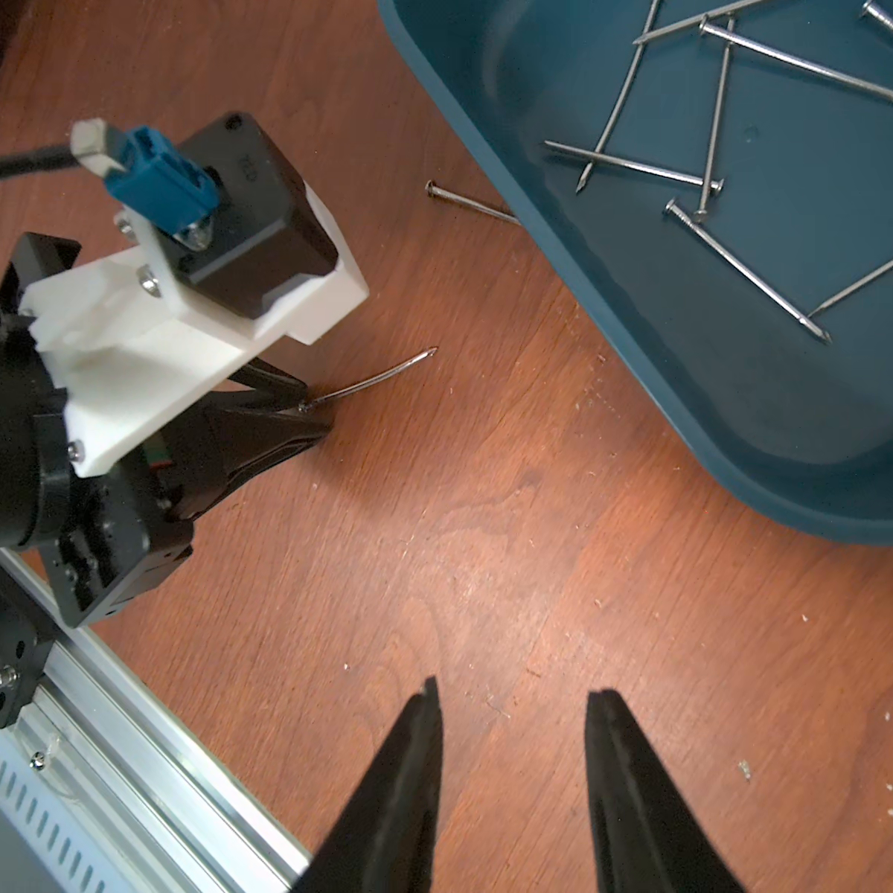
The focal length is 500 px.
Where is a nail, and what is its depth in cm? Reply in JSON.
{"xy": [673, 209], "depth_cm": 18.7}
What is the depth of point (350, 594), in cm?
23.6
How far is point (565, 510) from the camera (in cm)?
20.5
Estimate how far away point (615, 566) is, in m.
0.199
